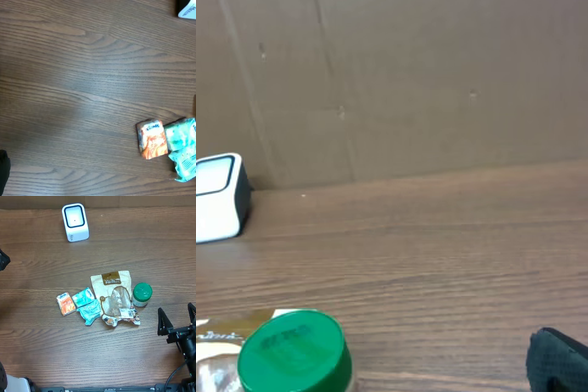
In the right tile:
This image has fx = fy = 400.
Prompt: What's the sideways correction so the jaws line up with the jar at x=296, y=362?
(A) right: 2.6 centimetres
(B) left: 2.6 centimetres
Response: B

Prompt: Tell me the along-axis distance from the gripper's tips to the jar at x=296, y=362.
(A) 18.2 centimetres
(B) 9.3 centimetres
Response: B

